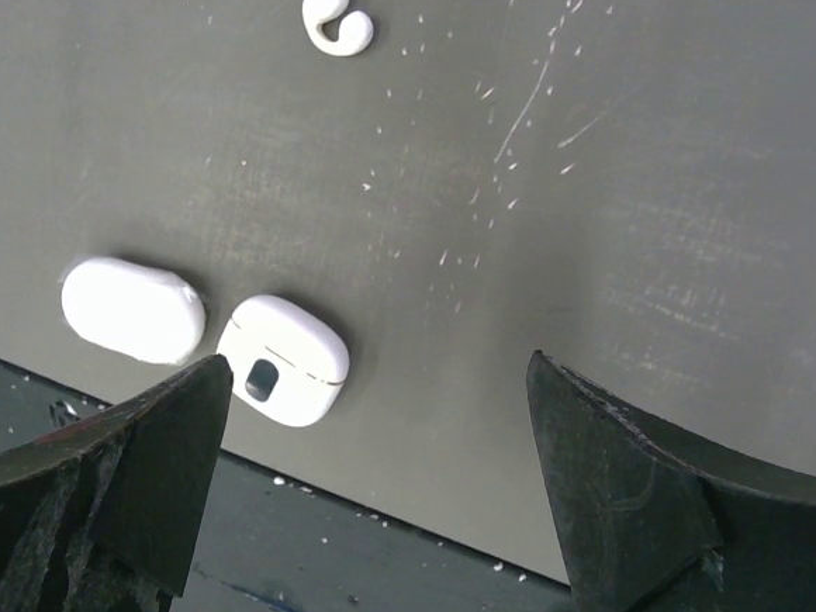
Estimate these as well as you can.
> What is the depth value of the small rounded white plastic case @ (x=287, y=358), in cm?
22cm
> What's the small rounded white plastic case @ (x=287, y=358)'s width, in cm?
5cm
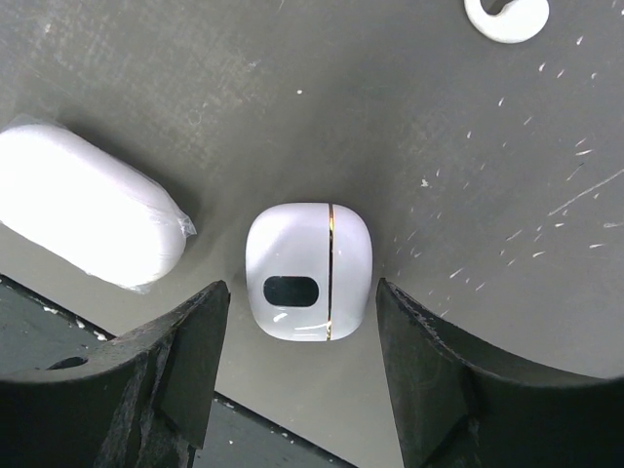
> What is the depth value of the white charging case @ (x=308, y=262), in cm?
13cm
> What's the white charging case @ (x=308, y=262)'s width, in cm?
4cm
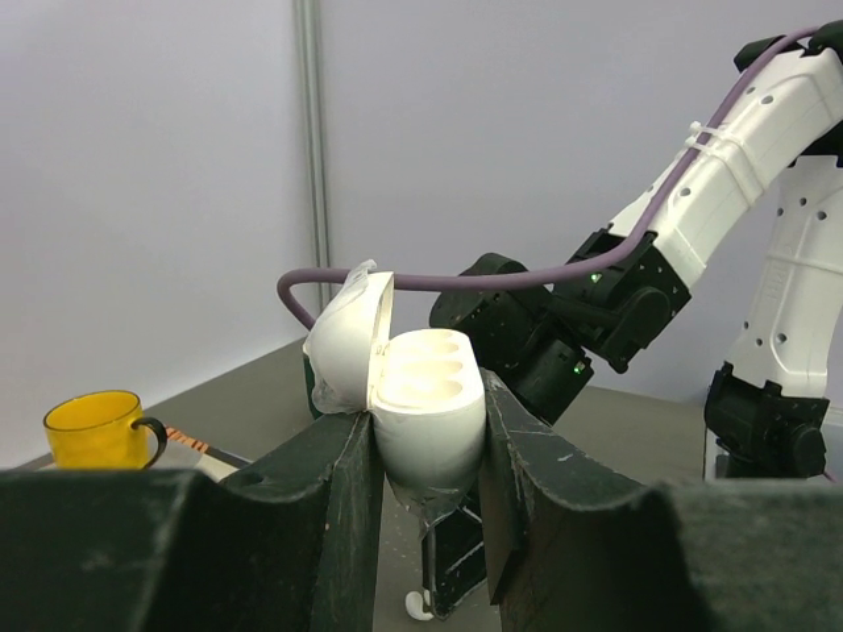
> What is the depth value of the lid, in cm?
11cm
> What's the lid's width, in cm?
2cm
